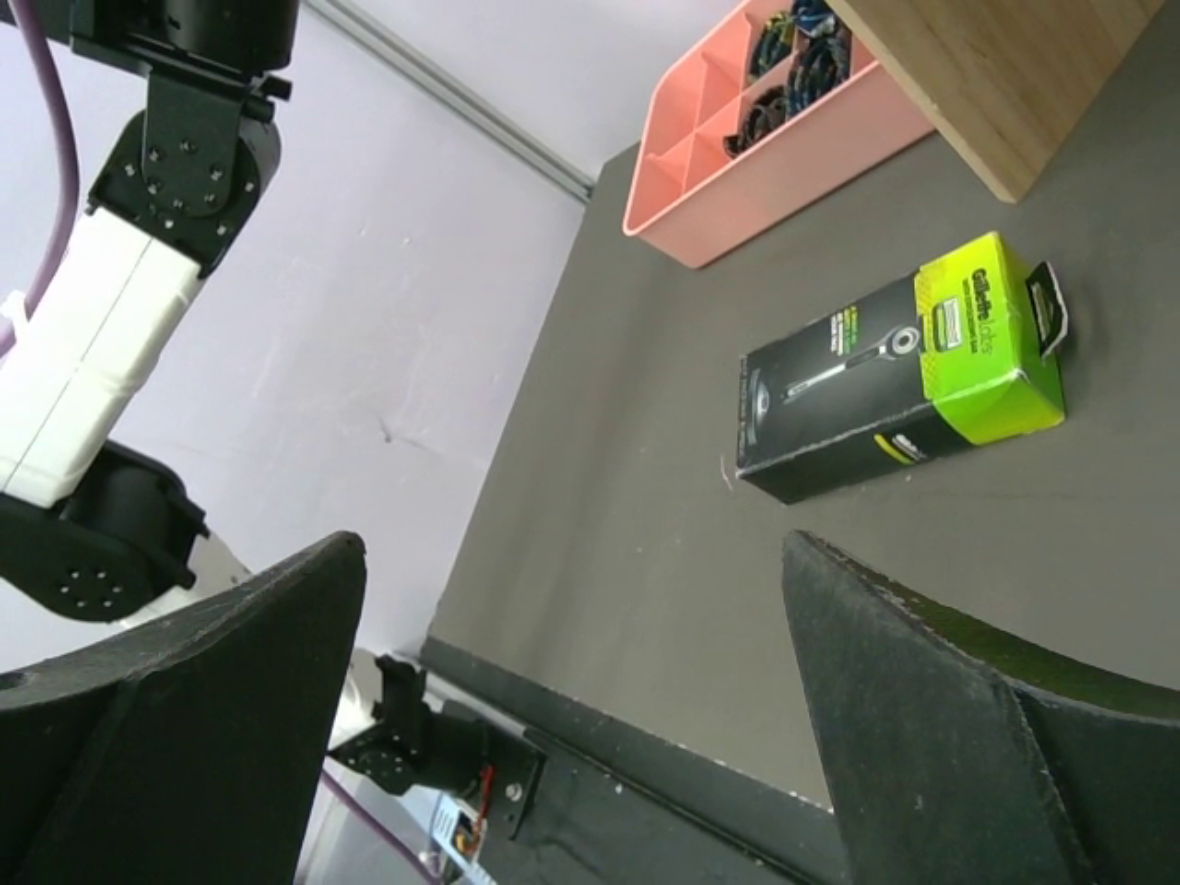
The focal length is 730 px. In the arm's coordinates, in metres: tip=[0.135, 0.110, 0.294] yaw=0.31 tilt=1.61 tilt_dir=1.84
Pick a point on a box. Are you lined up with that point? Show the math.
Box: at (935, 367)
Going straight down, the gripper lands at: (1140, 816)
Error right in the picture ≈ 0.023 m, ignoring height (the point only appears left of the landing spot because of the viewpoint)
Error up in the picture ≈ 0.208 m
Picture right, in the arm's axes = (cos(yaw), sin(yaw)) = (cos(0.31), sin(0.31)) = (0.952, 0.305)
Picture up, in the arm's axes = (-sin(yaw), cos(yaw)) = (-0.305, 0.952)
Move = error right × picture right + error up × picture up = 0.023 × (0.952, 0.305) + 0.208 × (-0.305, 0.952) = (-0.042, 0.205) m
New position = tip + move = (0.135, 0.110) + (-0.042, 0.205) = (0.093, 0.315) m
Distance to move = √((-0.042)² + 0.205²) = 0.209 m
Lined up (within 0.02 m)? 0.209 ≥ 0.02, so no
